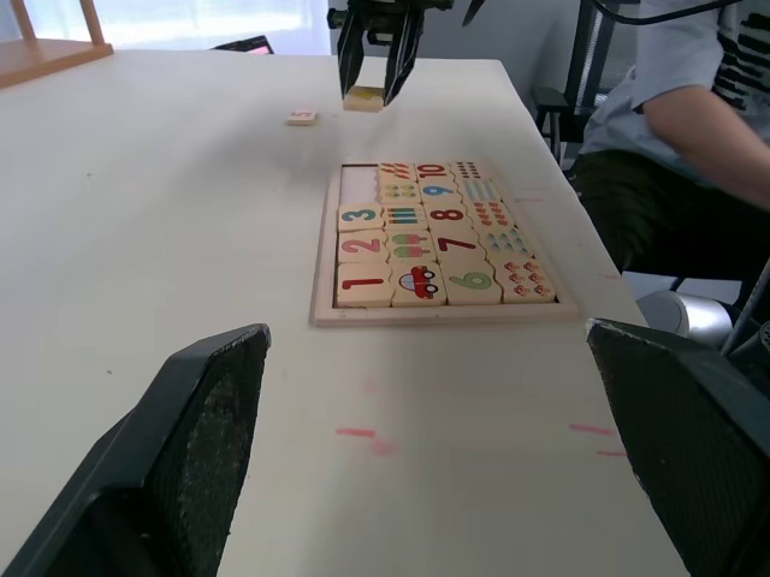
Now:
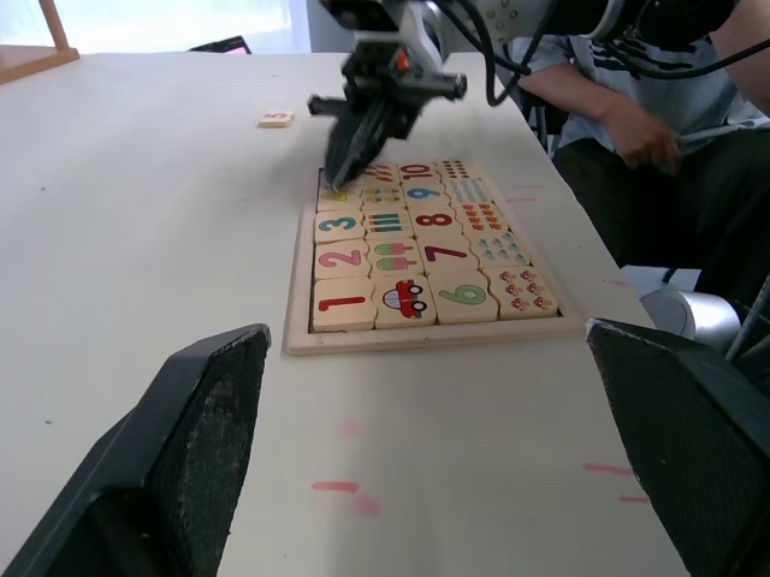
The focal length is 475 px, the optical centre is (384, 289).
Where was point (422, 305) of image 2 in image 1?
[434, 288]
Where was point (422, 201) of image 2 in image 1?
[437, 197]
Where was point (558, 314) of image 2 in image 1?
[556, 300]
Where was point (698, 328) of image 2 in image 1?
[692, 327]
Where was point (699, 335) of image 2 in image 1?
[692, 334]
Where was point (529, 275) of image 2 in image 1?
[531, 266]
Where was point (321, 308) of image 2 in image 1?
[344, 287]
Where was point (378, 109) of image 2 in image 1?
moved
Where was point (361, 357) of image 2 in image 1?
[379, 330]
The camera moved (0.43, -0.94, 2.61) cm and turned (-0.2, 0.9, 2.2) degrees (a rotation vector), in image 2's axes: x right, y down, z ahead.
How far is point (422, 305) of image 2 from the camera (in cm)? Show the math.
In image 1: (434, 288)
Lens distortion: small
Without the rotation = (434, 288) rotated by (0.2, -0.9, -2.2) degrees = (426, 285)
Disparity in y = 285 − 305 = -20 px
Pixels from centre = 285 − 289 = -4 px
Depth = (focal length × move down − pixels from centre × move ahead) / disparity = (475 × (-0.94) − (-4) × 2.61) / (-20) = (-446.5 − (-10.44)) / (-20) = -436.06 / (-20) = 21.8 cm
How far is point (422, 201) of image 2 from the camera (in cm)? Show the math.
In image 1: (437, 197)
Lens distortion: small
Without the rotation = (437, 197) rotated by (0.2, -0.9, -2.2) degrees = (426, 194)
Disparity in y = 194 − 201 = -7 px, too small to triangulate
Depth by eye ≈ 30.1 cm
